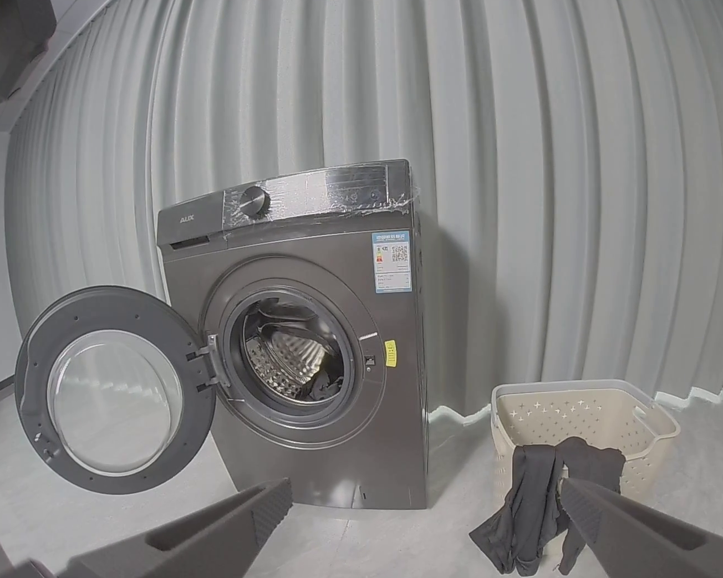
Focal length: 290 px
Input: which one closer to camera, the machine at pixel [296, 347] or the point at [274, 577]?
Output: The point at [274, 577].
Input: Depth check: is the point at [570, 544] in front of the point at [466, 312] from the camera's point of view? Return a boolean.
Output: True
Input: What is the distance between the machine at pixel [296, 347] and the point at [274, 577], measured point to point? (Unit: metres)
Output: ~0.662 m.
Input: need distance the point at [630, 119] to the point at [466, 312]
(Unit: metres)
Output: ~0.966 m.
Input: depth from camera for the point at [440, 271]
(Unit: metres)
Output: ~0.991 m.
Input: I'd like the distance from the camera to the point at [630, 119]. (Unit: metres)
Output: ~0.692 m.
